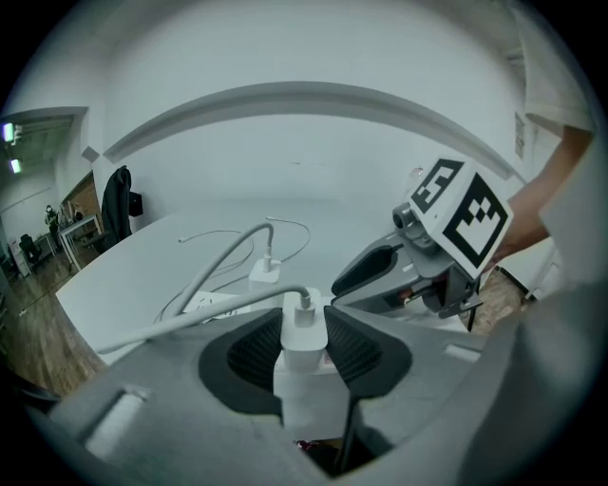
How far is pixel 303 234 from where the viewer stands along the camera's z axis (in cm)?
43.9

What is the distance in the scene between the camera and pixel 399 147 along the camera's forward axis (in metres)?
0.829

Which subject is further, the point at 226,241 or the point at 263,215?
the point at 263,215

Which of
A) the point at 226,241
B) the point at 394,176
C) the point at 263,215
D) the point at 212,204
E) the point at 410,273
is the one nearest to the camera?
the point at 410,273

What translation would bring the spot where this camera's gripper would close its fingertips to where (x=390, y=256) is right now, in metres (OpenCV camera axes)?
(0.097, -0.034, 0.045)

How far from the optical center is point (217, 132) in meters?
0.824

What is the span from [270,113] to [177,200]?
1.121 m

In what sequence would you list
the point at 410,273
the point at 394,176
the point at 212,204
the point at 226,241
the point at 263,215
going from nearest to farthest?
the point at 410,273 → the point at 226,241 → the point at 263,215 → the point at 212,204 → the point at 394,176

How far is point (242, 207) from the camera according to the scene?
0.725 m

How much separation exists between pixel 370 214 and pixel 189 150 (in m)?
1.585

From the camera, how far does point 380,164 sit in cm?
90.2

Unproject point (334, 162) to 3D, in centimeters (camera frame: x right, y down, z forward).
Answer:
(22.1, -54.9, 92.0)

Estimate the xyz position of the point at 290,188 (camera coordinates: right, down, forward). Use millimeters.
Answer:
(-96, -387, 1017)

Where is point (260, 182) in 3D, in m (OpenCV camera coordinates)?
(-0.317, -0.435, 1.003)

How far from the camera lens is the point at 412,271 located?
0.103 meters

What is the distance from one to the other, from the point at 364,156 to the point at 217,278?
110.5 cm

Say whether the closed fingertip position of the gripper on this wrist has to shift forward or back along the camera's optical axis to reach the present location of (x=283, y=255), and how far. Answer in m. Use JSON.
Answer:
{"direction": "forward", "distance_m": 0.224}

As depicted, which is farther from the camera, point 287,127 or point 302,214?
point 287,127

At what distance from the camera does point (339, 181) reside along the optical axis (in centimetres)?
97.9

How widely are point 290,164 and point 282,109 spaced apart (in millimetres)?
395

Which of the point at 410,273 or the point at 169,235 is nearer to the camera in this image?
the point at 410,273

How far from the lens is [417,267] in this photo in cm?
10.0

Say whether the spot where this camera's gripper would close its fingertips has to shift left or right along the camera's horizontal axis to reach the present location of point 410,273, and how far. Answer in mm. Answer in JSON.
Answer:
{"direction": "right", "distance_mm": 83}

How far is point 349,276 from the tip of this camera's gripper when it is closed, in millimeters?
89

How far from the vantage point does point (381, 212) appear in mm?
1065

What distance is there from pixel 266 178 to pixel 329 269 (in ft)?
3.033

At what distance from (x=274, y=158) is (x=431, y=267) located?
42.31 inches
